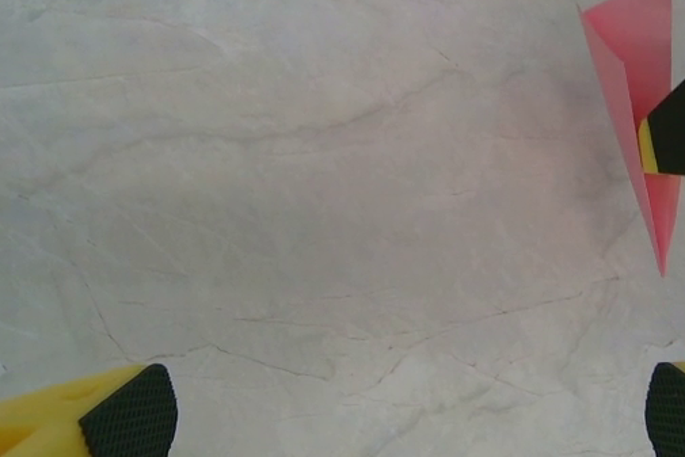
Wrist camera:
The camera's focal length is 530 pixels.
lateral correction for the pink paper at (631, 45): right
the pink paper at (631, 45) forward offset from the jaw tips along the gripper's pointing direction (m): 0.305
